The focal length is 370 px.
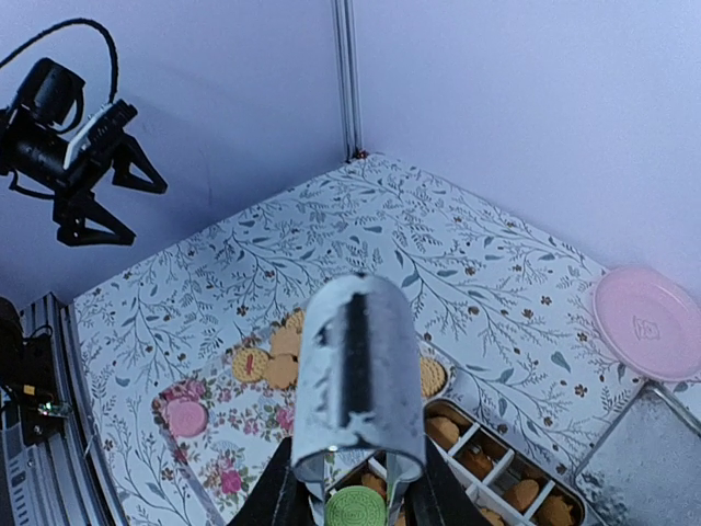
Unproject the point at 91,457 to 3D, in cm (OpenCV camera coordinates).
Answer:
(-30.9, 23.3, 32.5)

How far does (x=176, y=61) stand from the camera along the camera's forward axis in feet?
1.712

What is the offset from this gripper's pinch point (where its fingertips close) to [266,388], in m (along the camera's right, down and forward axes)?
(-0.096, 0.089, 0.298)

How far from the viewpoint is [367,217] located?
2.076 feet

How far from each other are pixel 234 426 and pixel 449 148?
1.918 ft

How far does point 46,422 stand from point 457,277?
1.954ft

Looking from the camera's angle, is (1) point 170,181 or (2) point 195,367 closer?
(2) point 195,367

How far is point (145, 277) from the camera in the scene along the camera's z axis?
0.556 meters

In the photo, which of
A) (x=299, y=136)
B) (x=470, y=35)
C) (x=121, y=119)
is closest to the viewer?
(x=121, y=119)

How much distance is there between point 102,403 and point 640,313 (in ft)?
2.384

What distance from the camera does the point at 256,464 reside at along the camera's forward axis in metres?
0.324

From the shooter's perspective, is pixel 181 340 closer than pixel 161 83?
Yes

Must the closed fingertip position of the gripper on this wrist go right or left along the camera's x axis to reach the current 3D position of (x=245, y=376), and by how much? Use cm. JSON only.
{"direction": "left", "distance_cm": 12.1}

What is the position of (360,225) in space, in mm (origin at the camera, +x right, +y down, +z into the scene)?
(15, -59, 617)

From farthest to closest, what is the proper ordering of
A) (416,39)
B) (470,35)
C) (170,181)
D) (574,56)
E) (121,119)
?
(170,181)
(416,39)
(470,35)
(574,56)
(121,119)

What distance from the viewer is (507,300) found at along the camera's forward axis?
1.531 ft

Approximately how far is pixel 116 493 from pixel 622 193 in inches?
29.40

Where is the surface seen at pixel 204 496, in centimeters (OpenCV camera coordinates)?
(-14.3, 22.9, 29.3)

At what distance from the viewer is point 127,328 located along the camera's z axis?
0.473m

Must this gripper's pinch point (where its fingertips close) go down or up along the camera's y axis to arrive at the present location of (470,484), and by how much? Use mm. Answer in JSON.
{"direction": "down", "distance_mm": 132}

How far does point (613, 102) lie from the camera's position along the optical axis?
0.386 m

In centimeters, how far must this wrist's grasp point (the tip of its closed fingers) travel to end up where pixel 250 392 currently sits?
33.0

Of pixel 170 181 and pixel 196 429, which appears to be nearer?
pixel 196 429

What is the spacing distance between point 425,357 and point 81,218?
39.5 cm

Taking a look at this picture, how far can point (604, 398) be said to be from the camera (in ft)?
1.111

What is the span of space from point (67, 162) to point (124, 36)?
0.311 meters

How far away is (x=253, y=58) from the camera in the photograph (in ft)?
2.004
